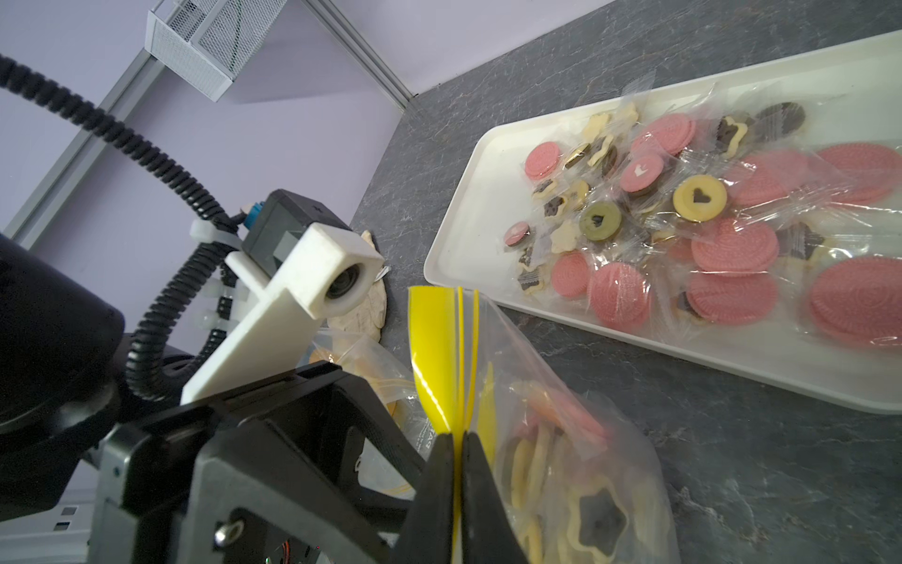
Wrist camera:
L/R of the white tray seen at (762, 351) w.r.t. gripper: Right.
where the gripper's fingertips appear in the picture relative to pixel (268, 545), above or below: Above.
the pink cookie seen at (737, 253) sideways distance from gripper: Right: 18.1 cm.
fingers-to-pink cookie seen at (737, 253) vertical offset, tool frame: Up: 0.8 cm.
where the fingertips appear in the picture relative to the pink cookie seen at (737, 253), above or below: Below.
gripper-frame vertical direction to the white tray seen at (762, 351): Down.
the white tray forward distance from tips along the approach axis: 9.0 cm.
